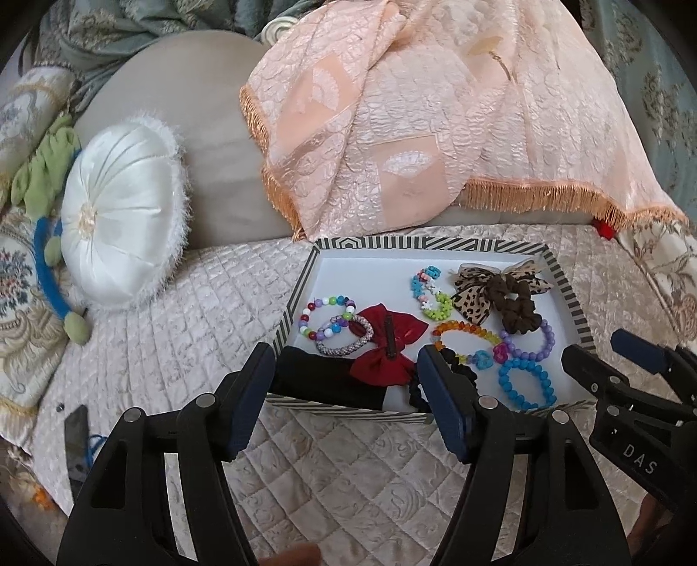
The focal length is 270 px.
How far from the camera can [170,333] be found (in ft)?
1.08

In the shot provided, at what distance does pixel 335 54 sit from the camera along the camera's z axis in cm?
29.2

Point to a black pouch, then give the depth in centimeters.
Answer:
(318, 379), 21.8 centimeters

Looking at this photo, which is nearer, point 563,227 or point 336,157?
point 336,157

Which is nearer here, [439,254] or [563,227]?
[439,254]

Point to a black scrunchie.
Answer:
[457, 369]

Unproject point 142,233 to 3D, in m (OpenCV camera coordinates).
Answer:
(-0.323, -0.083, 0.333)

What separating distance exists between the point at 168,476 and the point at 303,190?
42.5 cm

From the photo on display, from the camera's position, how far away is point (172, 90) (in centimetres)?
33.0

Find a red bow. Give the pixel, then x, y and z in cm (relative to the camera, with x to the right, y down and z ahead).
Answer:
(382, 347), at (3.5, 5.8, 24.4)

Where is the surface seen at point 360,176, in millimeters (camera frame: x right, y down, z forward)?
(24, -166, 384)

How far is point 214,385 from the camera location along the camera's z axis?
0.26 m

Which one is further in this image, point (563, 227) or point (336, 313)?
point (563, 227)

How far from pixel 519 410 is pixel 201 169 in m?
0.59

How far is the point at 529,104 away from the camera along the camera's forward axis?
267 millimetres

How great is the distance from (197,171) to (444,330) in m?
0.49

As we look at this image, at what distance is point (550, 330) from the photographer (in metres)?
0.23

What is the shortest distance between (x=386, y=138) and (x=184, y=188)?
334 millimetres

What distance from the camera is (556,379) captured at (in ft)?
0.65

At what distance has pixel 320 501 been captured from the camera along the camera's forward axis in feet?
0.54
